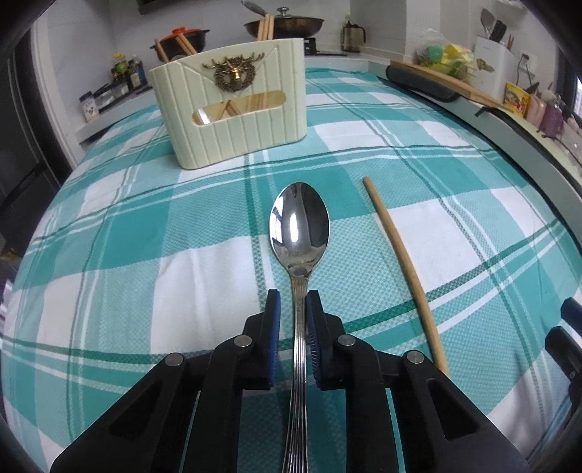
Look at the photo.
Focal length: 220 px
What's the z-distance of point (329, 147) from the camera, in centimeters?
It's 23.0 cm away.

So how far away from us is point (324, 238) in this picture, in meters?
Approximately 0.145 m.

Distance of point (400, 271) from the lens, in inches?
5.2 in.

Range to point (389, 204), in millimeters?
Maybe 169 mm.

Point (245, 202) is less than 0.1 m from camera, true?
no

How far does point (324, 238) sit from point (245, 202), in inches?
Approximately 2.9 in.

